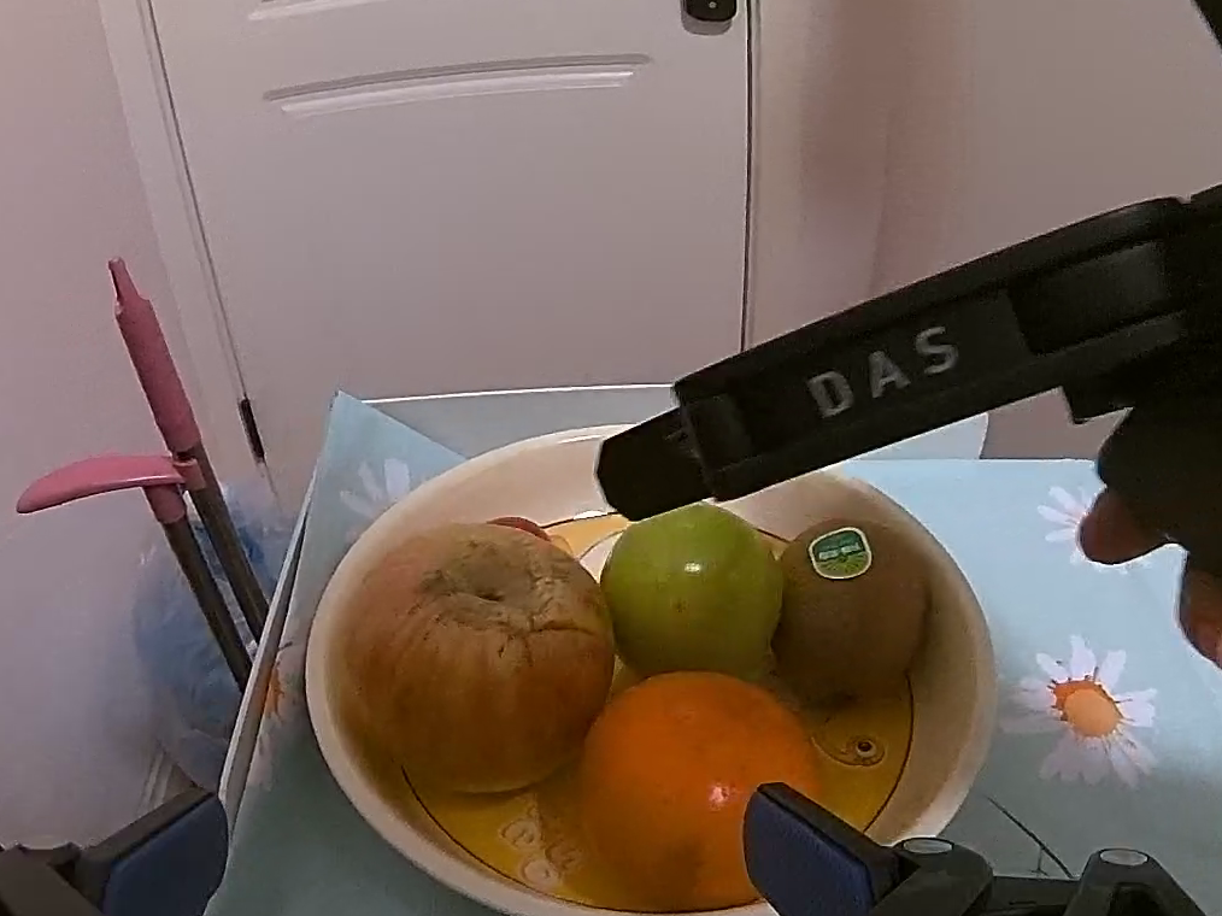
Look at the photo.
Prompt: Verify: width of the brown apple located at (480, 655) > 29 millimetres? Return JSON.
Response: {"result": true}

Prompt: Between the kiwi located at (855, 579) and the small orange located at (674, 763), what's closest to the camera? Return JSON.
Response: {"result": "small orange"}

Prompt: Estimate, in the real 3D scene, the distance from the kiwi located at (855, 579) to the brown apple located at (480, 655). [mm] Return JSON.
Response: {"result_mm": 116}

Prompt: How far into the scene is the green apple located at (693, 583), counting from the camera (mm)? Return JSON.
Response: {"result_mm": 237}

